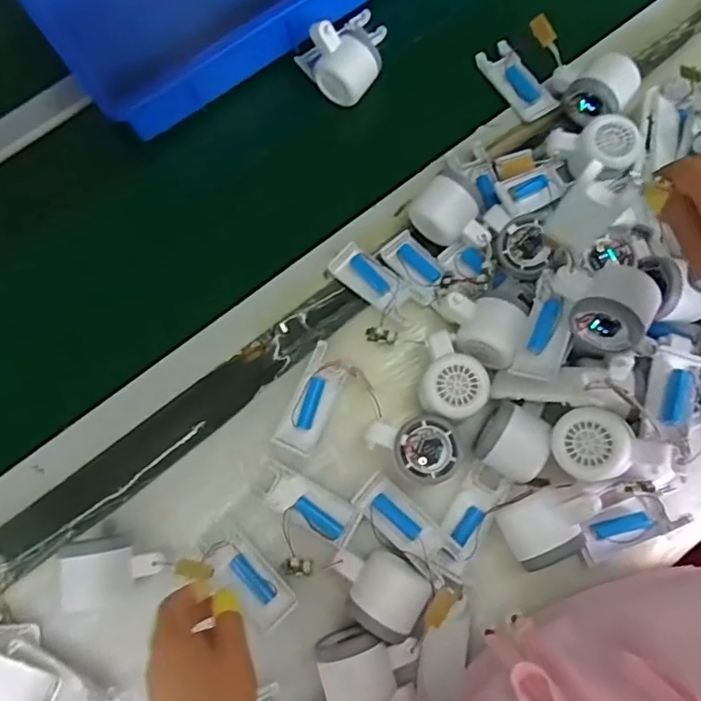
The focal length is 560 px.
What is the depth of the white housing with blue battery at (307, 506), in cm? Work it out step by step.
Edge pixels: (269, 467), (360, 521)
Physical size ≈ 9.9 cm
Apparent size = √((360 − 269)² + (521 − 467)²) = 106 px
Distance = focal length × physical size ÷ apparent size = 560 × 9.9 ÷ 106 = 52.3 cm
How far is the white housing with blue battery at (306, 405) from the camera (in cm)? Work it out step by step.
Edge pixels: (327, 341), (279, 445)
Physical size ≈ 11.0 cm
Apparent size = √((327 − 279)² + (445 − 341)²) = 115 px
Distance = focal length × physical size ÷ apparent size = 560 × 11.0 ÷ 115 = 53.6 cm
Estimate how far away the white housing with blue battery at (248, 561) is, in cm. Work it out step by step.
Edge pixels: (210, 526), (282, 620)
Physical size ≈ 10.5 cm
Apparent size = √((282 − 210)² + (620 − 526)²) = 118 px
Distance = focal length × physical size ÷ apparent size = 560 × 10.5 ÷ 118 = 49.8 cm
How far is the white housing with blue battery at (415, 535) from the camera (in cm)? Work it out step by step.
Edge pixels: (362, 487), (462, 582)
Physical size ≈ 12.2 cm
Apparent size = √((462 − 362)² + (582 − 487)²) = 138 px
Distance = focal length × physical size ÷ apparent size = 560 × 12.2 ÷ 138 = 49.5 cm
